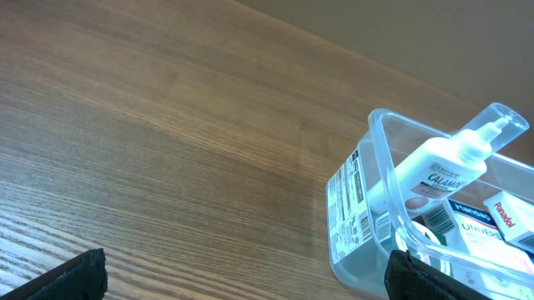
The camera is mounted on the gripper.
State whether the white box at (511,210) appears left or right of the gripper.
right
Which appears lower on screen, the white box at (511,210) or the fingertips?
the fingertips
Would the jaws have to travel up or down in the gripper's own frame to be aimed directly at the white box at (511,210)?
down
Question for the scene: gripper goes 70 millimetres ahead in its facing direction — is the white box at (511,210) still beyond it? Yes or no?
yes
